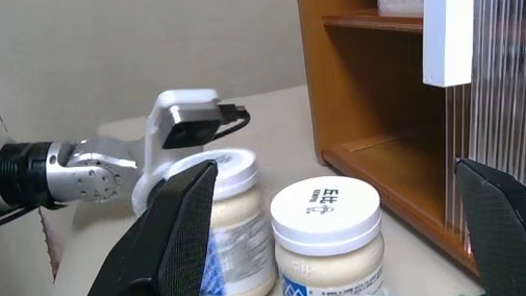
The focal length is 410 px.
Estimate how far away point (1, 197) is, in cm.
35.5
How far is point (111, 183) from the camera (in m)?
0.365
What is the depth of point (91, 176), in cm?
36.0
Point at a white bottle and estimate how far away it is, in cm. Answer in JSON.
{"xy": [325, 218], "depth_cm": 19.5}
